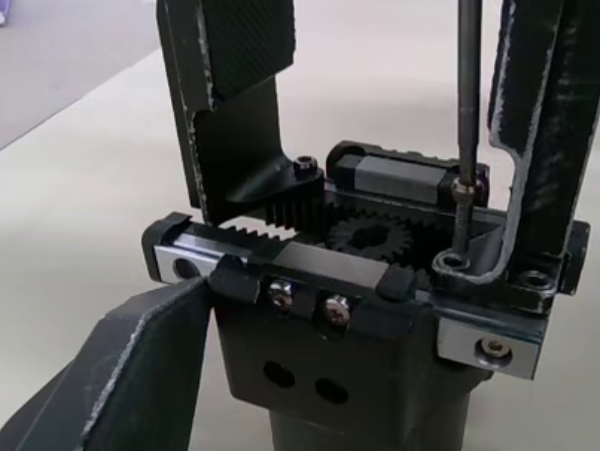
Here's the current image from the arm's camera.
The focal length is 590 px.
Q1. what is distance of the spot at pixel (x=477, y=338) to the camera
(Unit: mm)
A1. The spot at pixel (x=477, y=338) sits about 86 mm away.

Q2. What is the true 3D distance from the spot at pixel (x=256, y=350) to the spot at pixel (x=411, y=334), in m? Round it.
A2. About 0.03 m apart.

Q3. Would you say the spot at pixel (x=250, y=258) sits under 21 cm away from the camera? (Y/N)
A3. Y

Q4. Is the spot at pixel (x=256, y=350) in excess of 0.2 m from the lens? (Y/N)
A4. N

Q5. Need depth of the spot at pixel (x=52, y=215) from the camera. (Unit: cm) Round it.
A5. 25 cm.

